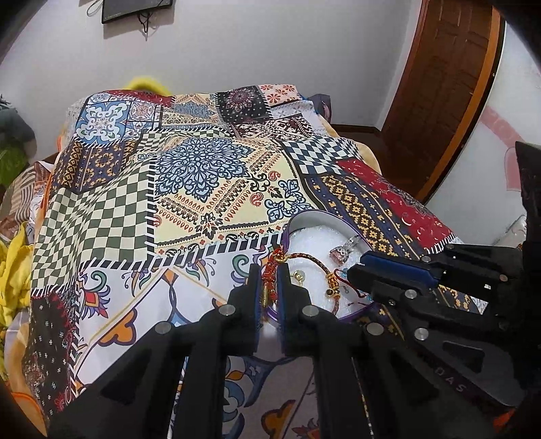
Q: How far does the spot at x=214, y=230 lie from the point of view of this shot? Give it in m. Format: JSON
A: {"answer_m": 0.183}
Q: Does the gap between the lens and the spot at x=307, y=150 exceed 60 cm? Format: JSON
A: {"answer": false}
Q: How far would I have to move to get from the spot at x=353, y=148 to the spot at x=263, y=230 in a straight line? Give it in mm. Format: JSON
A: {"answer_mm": 344}
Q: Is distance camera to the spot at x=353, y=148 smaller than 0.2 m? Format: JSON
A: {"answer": false}
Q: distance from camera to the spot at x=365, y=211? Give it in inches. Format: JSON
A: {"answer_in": 8.8}
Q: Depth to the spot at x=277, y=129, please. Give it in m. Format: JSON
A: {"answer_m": 0.514}
